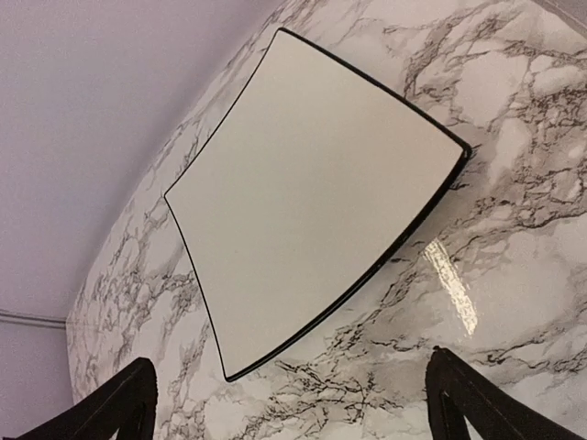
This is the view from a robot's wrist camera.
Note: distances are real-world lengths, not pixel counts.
Going straight from the spot at pixel (84, 81) to the spot at pixel (348, 290) covers 0.397 m.
In camera coordinates, the spot at pixel (324, 354) has a depth of 0.190 m.
Seen from the camera, the spot at pixel (158, 46) lies at a depth of 0.331 m.
The distance between the lens and the spot at pixel (348, 290) is 0.171 m.
